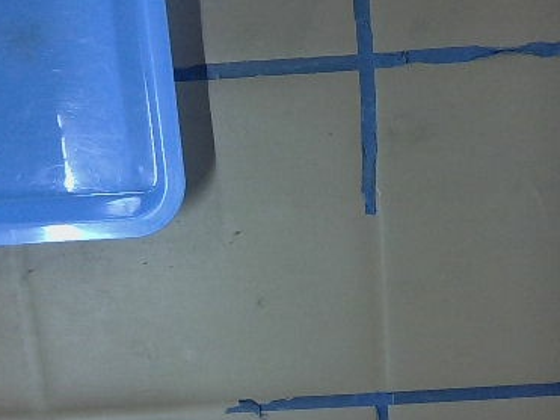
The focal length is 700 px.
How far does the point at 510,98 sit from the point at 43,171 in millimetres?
309

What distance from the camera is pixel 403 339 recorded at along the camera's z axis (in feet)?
1.589

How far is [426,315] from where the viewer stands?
47.9 cm

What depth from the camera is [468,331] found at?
479 mm

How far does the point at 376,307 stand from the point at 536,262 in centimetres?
11.3

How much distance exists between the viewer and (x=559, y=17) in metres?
0.425

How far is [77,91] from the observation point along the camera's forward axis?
0.461m

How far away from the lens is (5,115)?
46.9 cm

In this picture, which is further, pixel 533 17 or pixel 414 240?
pixel 414 240

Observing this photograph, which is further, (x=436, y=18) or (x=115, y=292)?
(x=115, y=292)

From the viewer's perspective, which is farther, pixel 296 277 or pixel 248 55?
pixel 296 277

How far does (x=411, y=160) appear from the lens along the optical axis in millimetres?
455

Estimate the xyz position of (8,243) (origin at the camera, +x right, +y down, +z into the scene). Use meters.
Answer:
(-0.169, 0.021, 0.455)

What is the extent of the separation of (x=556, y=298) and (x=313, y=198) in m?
0.180

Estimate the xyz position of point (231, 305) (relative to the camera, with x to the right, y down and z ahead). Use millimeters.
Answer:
(-33, 66, 489)

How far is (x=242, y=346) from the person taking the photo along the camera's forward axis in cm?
49.5

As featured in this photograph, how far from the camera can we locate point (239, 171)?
1.529 ft

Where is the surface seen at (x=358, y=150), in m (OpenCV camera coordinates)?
(0.051, -0.039, 0.456)

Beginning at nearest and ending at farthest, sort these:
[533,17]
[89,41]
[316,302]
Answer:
[533,17] → [89,41] → [316,302]

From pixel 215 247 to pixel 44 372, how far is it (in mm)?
153

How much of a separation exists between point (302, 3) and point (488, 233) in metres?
0.193

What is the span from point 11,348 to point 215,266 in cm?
15.6

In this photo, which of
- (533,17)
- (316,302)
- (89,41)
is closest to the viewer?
(533,17)
